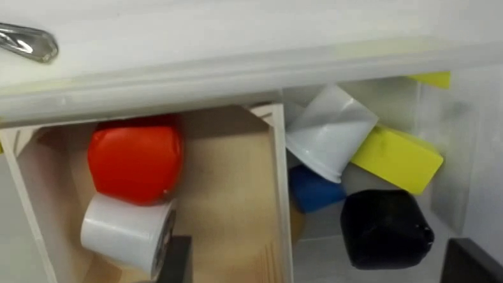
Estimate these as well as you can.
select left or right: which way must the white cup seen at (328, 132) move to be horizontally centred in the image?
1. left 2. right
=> 1.
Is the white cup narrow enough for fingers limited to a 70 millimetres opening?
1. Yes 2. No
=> 1.
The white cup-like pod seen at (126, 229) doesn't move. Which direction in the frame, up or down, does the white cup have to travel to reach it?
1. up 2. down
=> 2.
